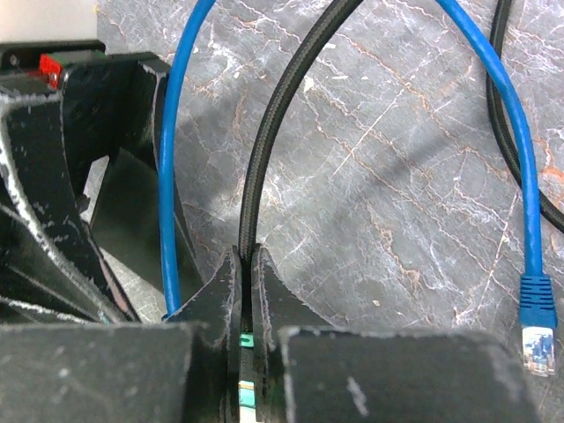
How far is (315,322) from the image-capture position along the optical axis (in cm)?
8.0

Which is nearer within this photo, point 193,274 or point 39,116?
point 39,116

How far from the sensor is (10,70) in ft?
0.364

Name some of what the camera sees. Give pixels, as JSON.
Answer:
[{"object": "blue cable", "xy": [167, 211]}, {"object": "black braided cable", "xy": [265, 132]}]

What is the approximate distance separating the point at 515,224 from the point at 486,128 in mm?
50

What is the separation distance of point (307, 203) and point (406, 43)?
0.102 meters

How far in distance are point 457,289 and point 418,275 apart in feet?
0.063

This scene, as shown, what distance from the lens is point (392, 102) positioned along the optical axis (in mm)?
208

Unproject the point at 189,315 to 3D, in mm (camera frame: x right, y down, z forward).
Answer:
(-20, 23, 82)

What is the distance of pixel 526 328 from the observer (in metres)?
0.182

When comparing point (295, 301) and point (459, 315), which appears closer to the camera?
point (295, 301)

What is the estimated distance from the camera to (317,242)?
0.665 feet

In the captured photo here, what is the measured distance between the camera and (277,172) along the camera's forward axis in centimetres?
21.0

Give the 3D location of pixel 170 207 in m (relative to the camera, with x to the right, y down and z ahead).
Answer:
(-0.047, -0.002, 0.158)

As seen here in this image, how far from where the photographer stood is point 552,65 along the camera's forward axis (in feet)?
0.657

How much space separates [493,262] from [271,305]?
0.481 ft

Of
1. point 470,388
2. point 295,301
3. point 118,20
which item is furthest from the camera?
point 118,20

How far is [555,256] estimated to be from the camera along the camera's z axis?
0.618 ft
